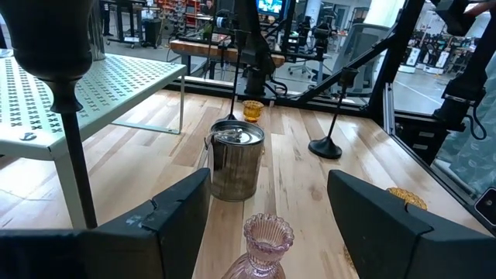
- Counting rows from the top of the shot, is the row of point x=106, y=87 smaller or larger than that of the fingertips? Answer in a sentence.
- The row number is smaller for point x=106, y=87.
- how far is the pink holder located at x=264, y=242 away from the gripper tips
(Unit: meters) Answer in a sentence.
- The gap between the jaw tips and the pink holder located at x=264, y=242 is about 0.113 m.
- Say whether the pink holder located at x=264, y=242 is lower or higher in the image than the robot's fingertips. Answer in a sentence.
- The pink holder located at x=264, y=242 is lower in the image.
